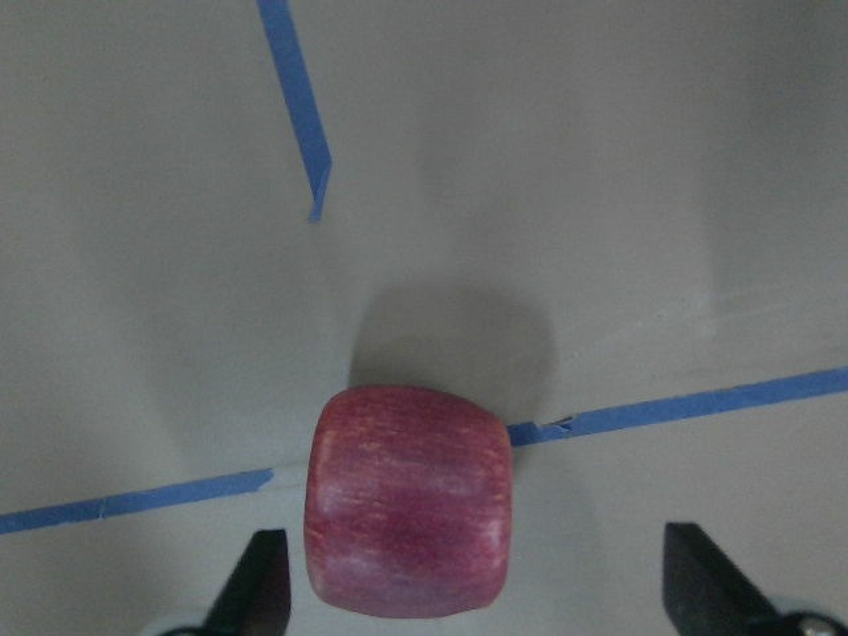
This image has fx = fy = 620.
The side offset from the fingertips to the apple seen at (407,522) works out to 0.018 m left.
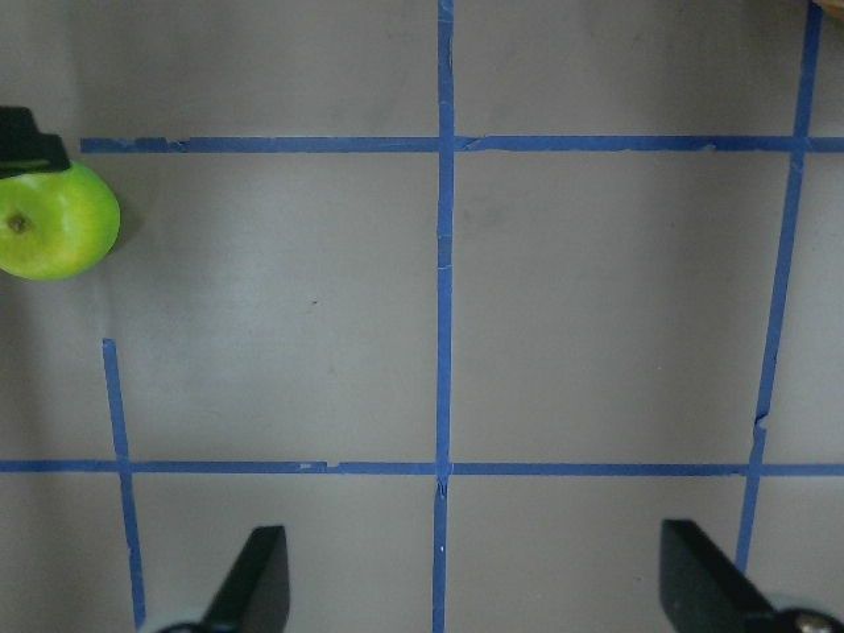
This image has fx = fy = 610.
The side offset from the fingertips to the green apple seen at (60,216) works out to 0.232 m left.
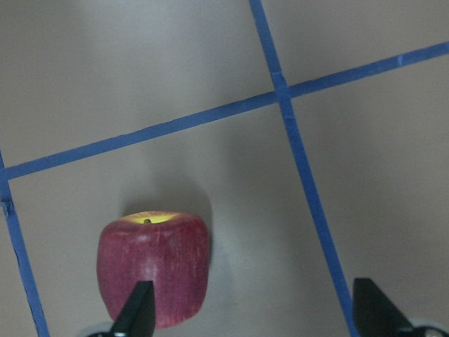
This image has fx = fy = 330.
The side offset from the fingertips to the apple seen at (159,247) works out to 0.053 m left.
